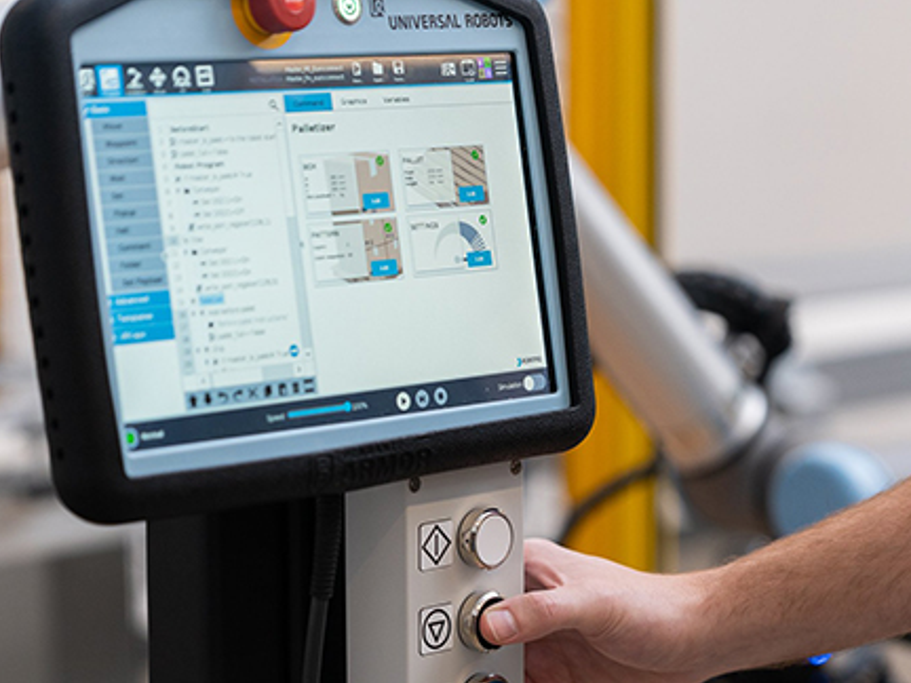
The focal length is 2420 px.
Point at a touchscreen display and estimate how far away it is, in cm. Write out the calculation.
Pixel: (311, 243)
Endpoints: (95, 235), (534, 251)
Apparent span = sqrt((534 - 95)^2 + (251 - 235)^2) = 439 px
Actual span: about 24.9 cm
Depth = focal length * actual span / apparent span = 2420 * 24.9 / 439 = 137.3 cm
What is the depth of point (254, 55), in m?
1.369
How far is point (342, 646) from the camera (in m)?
1.464
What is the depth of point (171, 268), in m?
1.313
